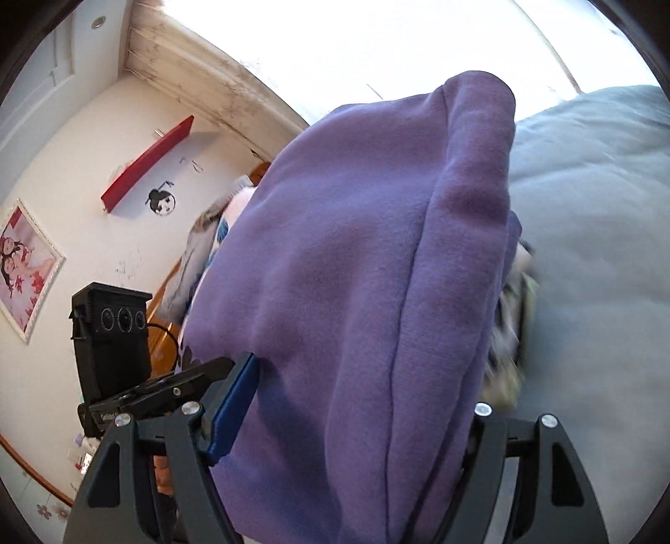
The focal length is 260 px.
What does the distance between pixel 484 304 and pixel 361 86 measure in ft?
3.566

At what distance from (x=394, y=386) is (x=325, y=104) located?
3.809ft

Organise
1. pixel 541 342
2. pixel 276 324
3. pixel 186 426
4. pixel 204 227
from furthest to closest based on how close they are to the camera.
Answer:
pixel 204 227, pixel 541 342, pixel 276 324, pixel 186 426

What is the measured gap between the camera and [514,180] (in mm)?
450

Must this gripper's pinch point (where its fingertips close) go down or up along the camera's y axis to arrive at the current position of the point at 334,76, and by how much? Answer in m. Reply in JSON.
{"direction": "up", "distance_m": 0.895}

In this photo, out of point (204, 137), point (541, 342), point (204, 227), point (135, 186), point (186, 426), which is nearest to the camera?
point (186, 426)

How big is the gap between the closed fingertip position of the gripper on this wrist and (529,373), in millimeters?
307

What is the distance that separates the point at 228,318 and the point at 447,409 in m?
0.118

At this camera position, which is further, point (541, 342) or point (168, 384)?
point (541, 342)

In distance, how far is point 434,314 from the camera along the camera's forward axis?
0.071 metres

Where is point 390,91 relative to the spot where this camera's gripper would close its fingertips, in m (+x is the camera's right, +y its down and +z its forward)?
(0.212, -0.807, 0.635)

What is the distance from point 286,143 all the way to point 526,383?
4.068 feet

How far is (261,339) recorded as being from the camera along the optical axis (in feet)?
0.387

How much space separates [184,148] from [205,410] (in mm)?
1523

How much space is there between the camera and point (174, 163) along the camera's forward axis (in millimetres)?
1058

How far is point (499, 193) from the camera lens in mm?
76

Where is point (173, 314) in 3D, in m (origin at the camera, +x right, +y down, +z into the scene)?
(-0.462, 0.076, 0.621)

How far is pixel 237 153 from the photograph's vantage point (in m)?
1.236

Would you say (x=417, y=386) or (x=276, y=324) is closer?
(x=417, y=386)

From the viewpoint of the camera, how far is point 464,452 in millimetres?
61

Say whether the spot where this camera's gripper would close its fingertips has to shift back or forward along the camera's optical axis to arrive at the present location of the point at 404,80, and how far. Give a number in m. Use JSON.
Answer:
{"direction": "forward", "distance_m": 0.570}

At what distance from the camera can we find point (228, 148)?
120.8 centimetres

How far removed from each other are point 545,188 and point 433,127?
1.535 feet

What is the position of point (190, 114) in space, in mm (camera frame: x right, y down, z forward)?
(-845, -1010, 1049)

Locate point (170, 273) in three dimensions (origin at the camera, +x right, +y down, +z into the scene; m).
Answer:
(-0.784, -0.067, 1.031)

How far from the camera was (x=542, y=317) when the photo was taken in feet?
0.935
